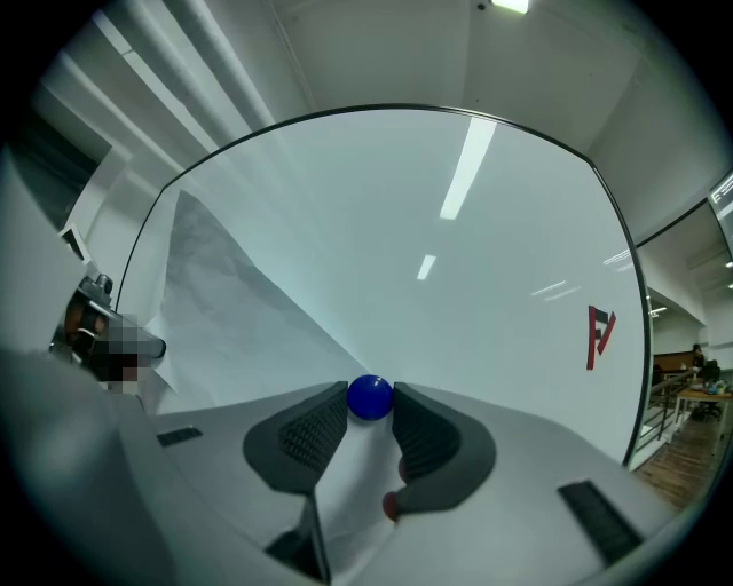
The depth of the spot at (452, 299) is 11 cm.
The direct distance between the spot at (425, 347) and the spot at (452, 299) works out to 4 cm.
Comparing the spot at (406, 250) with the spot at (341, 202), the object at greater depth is the spot at (341, 202).
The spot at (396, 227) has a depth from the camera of 13 cm.
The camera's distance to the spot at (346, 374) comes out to 11 cm.
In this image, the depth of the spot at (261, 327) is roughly 12 cm.
